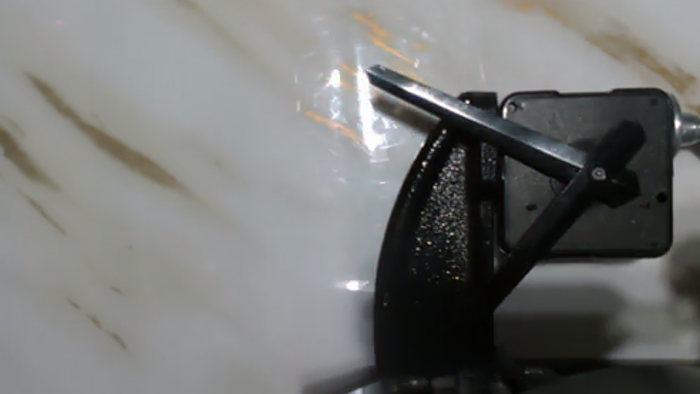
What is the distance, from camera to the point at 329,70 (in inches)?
9.41

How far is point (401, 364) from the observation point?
22.3 centimetres

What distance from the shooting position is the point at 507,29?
236 millimetres

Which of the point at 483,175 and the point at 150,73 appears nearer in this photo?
the point at 483,175

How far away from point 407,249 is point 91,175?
121 mm

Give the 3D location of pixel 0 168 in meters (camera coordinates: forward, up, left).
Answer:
(0.245, 0.010, 0.130)

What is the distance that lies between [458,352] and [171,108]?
13.7 cm

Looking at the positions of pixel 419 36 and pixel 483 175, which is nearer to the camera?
pixel 483 175

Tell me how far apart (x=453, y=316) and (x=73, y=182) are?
0.15m

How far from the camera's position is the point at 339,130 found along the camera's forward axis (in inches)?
9.40

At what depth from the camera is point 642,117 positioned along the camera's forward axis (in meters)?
0.21

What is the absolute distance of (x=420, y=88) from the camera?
0.724ft

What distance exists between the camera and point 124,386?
243mm

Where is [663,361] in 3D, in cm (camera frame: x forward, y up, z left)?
(23.2, -6.1, -11.5)

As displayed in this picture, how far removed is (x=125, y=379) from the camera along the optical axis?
0.24 meters

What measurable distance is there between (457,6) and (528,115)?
0.06 m

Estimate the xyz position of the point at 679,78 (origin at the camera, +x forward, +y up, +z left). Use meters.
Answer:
(0.232, 0.043, -0.120)

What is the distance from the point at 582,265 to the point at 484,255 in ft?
0.14

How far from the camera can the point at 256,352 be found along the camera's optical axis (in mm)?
240

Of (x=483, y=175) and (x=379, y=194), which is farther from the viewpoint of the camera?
(x=379, y=194)

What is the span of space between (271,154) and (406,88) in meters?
0.06
